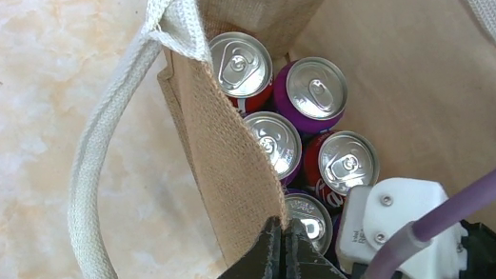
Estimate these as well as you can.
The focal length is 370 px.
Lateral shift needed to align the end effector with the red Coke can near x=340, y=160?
4.2 centimetres to the right.
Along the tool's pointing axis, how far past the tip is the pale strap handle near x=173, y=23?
About 4.4 centimetres.
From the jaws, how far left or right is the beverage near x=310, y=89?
Should be 1.9 centimetres to the right.
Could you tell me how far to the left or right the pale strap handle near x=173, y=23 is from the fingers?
My estimate is 4.0 centimetres to the left.
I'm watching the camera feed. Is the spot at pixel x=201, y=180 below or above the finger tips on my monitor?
In the photo, the spot at pixel x=201, y=180 is above the finger tips.
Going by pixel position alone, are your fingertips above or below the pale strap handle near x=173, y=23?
The fingertips appear below the pale strap handle near x=173, y=23 in the camera image.
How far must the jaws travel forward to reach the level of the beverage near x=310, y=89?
Still 16.3 centimetres.
